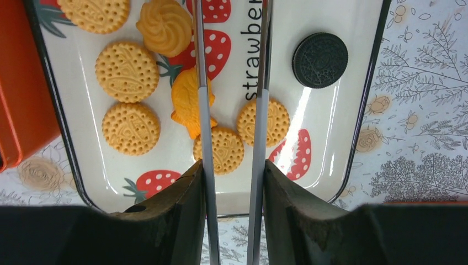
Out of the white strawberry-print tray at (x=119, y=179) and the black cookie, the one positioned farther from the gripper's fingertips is the white strawberry-print tray.
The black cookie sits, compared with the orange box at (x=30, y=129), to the right in the photo.
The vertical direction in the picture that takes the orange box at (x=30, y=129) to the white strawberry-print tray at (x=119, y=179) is down.
